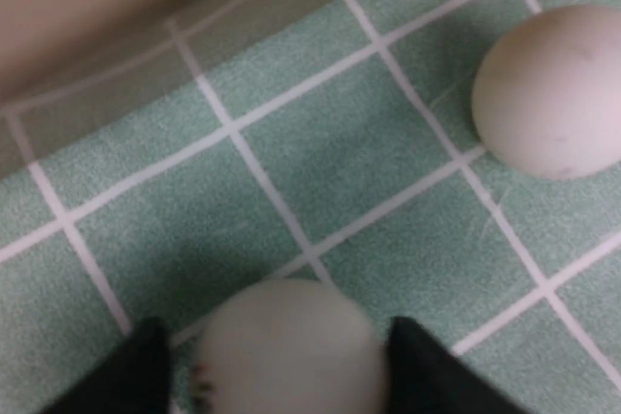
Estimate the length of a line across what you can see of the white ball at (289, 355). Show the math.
Actual span ≈ 3.8 cm
Edges: (196, 355), (384, 355)
Span in pixels = 384 − 196 = 188 px
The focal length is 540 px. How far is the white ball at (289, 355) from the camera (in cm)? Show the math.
Distance = focal length × actual span / span in pixels = 540 × 3.8 / 188 = 10.9 cm
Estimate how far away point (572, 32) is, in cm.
12.2
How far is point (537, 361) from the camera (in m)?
0.138
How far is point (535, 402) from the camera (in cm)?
13.6
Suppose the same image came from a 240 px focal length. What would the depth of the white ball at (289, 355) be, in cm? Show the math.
Distance = focal length × actual span / span in pixels = 240 × 3.8 / 188 = 4.9 cm
